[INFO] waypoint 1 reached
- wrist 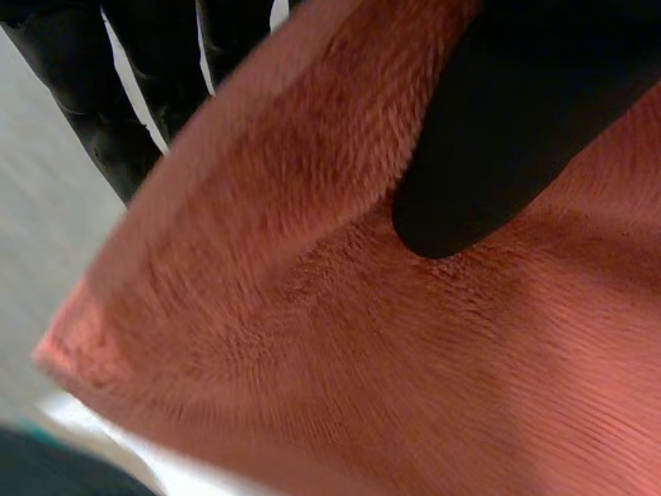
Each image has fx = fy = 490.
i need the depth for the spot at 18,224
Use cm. Around 48.2 cm.
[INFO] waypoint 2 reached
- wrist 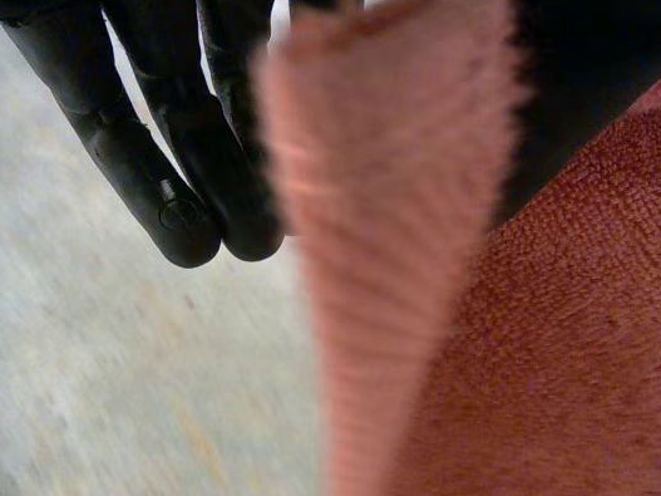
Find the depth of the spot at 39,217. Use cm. 57.2 cm, roughly.
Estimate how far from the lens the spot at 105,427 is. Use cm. Roughly 50.3 cm from the viewpoint.
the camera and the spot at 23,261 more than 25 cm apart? yep
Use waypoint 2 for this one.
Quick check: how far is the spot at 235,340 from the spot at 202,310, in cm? They're about 5.1 cm apart.
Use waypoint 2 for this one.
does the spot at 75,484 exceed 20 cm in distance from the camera yep
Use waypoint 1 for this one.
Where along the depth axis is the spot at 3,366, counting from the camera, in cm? Roughly 50.2 cm.
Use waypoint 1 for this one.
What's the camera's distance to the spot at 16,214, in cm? Roughly 48.0 cm.
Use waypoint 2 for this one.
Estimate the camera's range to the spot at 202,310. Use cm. That's 54.3 cm.
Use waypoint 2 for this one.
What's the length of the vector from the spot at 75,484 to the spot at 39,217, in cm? Looks like 30.6 cm.
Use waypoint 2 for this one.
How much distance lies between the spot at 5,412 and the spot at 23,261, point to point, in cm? Somewhere around 17.0 cm.
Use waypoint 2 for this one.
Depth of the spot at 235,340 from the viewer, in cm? About 53.1 cm from the camera.
